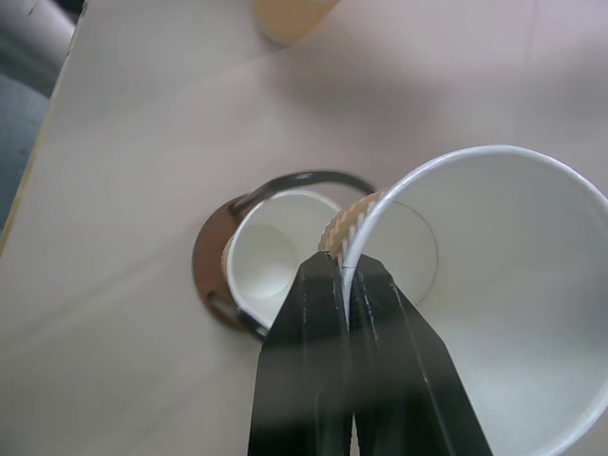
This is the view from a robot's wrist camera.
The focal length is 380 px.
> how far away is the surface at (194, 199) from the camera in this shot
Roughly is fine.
27 centimeters
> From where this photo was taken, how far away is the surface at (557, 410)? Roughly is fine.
9 centimeters
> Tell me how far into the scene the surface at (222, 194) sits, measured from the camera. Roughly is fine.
28 centimeters
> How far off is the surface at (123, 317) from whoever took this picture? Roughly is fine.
25 centimeters
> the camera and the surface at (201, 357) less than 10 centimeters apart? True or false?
false
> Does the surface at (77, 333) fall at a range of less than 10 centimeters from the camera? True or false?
false
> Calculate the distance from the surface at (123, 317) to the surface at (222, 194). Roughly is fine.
11 centimeters
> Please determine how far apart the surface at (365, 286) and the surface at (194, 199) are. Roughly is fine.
22 centimeters
